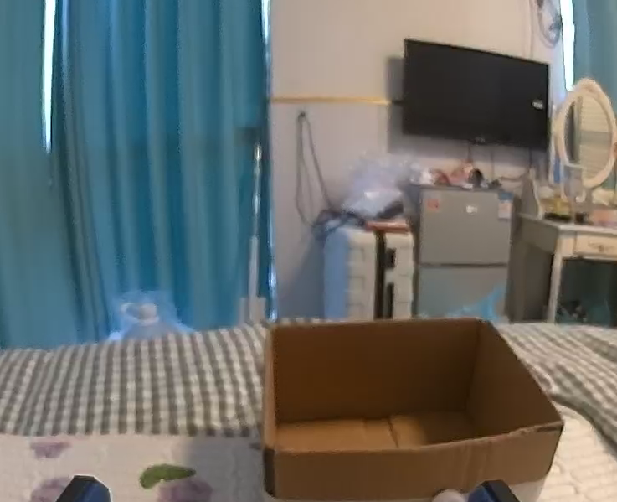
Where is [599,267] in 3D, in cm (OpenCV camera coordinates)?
(144.5, 2.5, 229.2)

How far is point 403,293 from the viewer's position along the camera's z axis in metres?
1.902

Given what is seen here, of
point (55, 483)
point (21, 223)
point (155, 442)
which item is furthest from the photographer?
point (21, 223)

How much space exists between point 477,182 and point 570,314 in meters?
0.717

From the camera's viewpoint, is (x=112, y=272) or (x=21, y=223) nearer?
(x=21, y=223)

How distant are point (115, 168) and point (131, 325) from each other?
0.859 metres

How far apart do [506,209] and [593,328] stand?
4.171 ft

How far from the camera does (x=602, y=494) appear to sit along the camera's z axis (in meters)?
0.388

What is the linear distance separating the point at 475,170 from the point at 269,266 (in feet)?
3.191

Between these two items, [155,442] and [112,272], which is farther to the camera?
[112,272]

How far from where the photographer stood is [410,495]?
0.313 meters

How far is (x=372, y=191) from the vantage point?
194.9cm

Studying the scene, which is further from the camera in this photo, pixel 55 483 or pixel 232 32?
pixel 232 32

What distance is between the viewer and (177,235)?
7.327 feet

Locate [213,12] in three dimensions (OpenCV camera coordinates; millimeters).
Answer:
(-397, -1074, 2105)

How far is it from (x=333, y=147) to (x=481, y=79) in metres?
0.738

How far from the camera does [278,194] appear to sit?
221.9cm

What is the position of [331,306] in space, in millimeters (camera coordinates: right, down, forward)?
(95, 221, 2077)

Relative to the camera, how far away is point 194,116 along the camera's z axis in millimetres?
2161

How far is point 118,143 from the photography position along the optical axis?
2.124 metres

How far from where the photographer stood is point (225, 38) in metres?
2.122

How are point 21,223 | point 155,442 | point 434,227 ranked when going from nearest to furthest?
point 155,442, point 21,223, point 434,227

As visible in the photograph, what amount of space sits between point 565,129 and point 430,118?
2.230 ft
